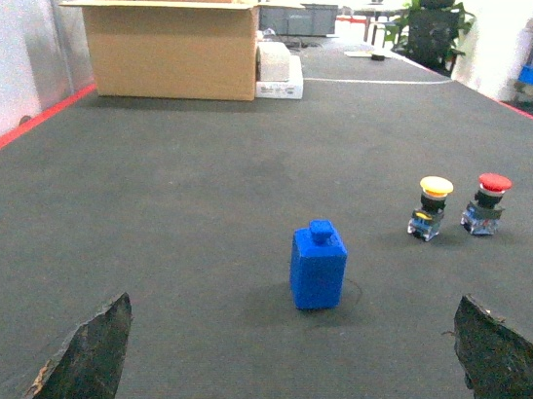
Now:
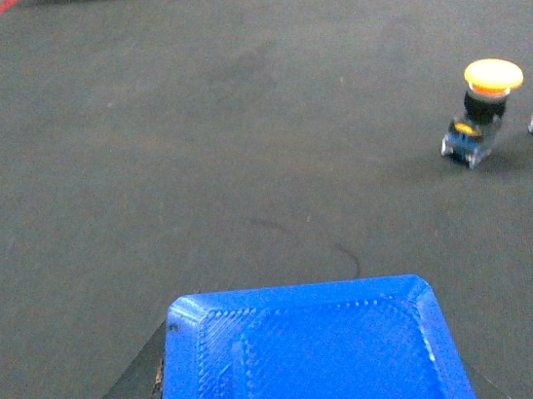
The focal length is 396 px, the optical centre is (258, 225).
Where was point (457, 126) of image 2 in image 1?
[417, 214]
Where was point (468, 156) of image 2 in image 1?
[424, 233]
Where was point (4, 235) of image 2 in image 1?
[110, 259]
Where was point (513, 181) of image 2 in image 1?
[452, 250]
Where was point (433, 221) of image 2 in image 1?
[404, 269]
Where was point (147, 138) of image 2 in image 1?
[204, 207]
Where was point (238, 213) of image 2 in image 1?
[278, 256]
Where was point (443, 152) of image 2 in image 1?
[409, 230]
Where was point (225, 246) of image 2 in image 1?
[272, 274]
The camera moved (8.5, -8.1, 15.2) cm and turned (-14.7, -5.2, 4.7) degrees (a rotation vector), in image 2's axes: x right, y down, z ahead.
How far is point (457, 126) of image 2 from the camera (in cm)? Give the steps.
Same point in image 1: (417, 214)
Lens distortion: small
Corrected for the turn = (417, 214) rotated by (14.7, 5.2, -4.7) degrees = (463, 90)
Parallax in y = 90 - 126 = -36 px
Pixels from centre = 90 - 225 = -135 px
Depth = (focal length * move down - pixels from centre * move ahead) / parallax = (396 * (-8.1) - (-135) * 15.2) / (-36) = (-3207.6 - (-2052)) / (-36) = -1155.6 / (-36) = 32.1 cm
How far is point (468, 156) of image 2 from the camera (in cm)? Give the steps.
Same point in image 1: (424, 233)
Lens distortion: small
Corrected for the turn = (424, 233) rotated by (14.7, 5.2, -4.7) degrees = (470, 111)
Parallax in y = 111 - 156 = -45 px
Pixels from centre = 111 - 225 = -114 px
Depth = (focal length * move down - pixels from centre * move ahead) / parallax = (396 * (-8.1) - (-114) * 15.2) / (-45) = (-3207.6 - (-1732.8)) / (-45) = -1474.8 / (-45) = 32.8 cm
